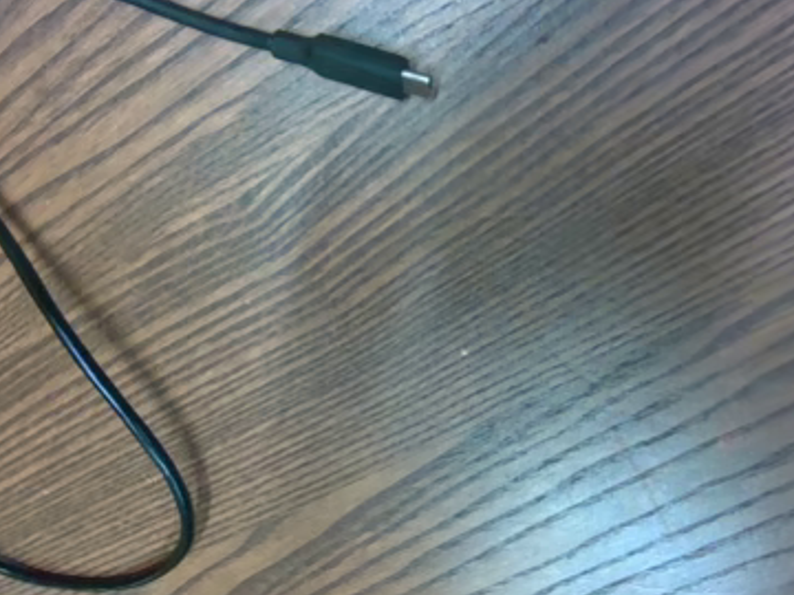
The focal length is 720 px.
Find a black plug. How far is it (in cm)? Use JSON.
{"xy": [360, 67], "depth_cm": 17.6}
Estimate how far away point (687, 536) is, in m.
0.207
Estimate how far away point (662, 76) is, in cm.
16.3
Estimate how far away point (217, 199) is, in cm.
20.0
